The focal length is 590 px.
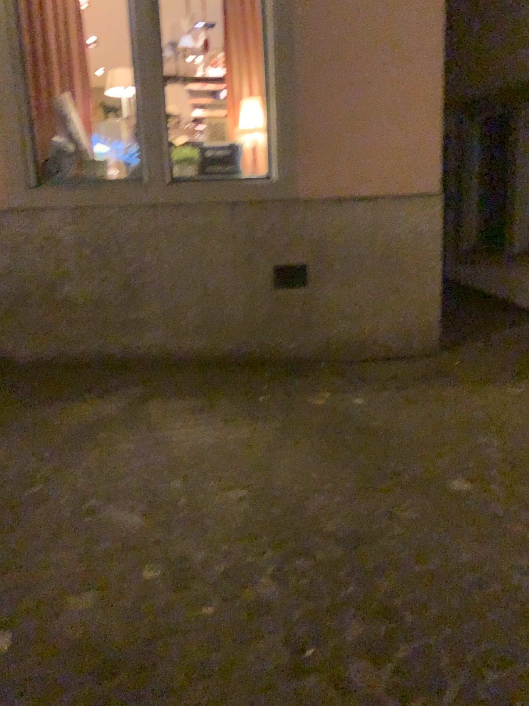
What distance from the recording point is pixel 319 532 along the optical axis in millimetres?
2518

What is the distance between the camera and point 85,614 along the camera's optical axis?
1974 millimetres

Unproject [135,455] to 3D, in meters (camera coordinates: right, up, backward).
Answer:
(-0.71, -0.60, -3.23)

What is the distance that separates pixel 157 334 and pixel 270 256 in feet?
3.77

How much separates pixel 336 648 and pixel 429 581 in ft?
1.72

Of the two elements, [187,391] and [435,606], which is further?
[187,391]

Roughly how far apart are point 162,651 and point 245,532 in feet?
2.44

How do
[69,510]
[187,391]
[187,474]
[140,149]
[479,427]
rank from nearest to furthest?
[69,510]
[187,474]
[479,427]
[187,391]
[140,149]

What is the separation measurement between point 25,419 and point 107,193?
1930 mm

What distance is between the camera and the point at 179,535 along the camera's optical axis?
248cm

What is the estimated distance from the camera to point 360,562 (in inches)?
91.3

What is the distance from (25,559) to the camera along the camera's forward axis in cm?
226

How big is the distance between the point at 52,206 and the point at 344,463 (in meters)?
3.03

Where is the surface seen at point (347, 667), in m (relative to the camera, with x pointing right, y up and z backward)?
(0.26, -0.99, -1.79)

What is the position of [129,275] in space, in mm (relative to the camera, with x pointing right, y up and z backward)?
(-1085, 562, -4746)

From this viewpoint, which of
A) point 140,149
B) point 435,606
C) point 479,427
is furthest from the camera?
point 140,149

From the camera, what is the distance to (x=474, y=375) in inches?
191

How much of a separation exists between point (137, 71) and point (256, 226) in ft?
4.86

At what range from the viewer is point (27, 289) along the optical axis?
4613 mm

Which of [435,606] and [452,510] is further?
[452,510]

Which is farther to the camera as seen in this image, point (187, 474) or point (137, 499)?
point (187, 474)

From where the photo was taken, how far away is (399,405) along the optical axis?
412 centimetres

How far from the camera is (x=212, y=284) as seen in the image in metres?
4.89
